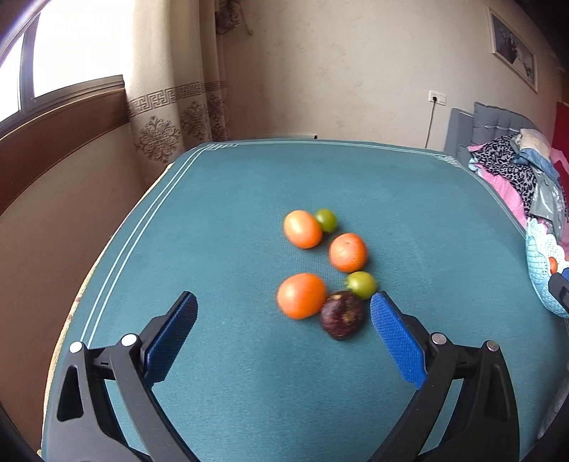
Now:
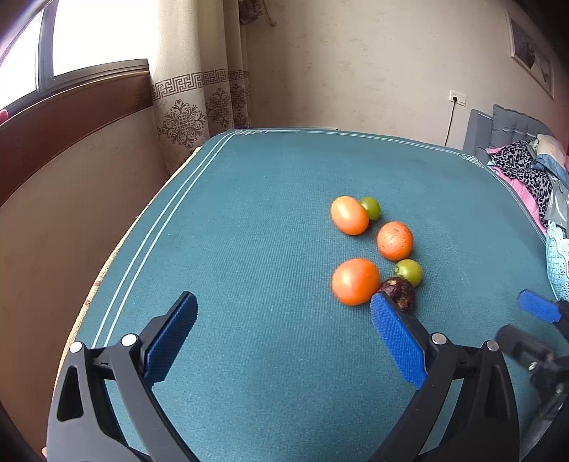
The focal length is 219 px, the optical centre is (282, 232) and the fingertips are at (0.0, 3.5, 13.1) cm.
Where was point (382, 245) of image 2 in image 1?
[333, 258]
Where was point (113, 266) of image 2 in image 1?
[91, 283]
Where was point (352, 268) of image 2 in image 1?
[296, 284]
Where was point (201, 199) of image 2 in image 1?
[168, 217]
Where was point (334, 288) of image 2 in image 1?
[279, 303]
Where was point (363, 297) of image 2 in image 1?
[306, 311]
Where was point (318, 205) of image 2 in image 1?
[275, 220]
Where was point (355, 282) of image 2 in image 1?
[297, 297]
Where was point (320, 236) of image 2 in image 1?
[274, 250]
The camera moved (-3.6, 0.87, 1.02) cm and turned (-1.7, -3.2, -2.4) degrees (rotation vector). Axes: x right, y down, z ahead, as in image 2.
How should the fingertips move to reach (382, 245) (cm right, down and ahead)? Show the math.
Match in image 1: (333, 258)
Lens distortion: too large to triangulate
Depth by eye ≈ 19.6 cm
Right of the camera ≈ 9.7 cm
Down from the camera ≈ 1.2 cm
Offset = (right, down, depth) − fingertips = (9.7, 1.2, 19.6) − (0.0, 3.5, 13.1) = (9.7, -2.3, 6.5) cm
Would the fingertips close on that exact spot? no
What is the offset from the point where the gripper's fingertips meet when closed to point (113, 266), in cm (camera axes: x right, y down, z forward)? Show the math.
Match in image 1: (91, 283)
Lens distortion: too large to triangulate
Depth by eye ≈ 19.3 cm
Right of the camera ≈ -19.2 cm
Down from the camera ≈ 3.8 cm
Offset = (right, down, depth) − fingertips = (-19.2, 3.8, 19.3) − (0.0, 3.5, 13.1) = (-19.2, 0.3, 6.2) cm
Would the fingertips close on that exact spot? no
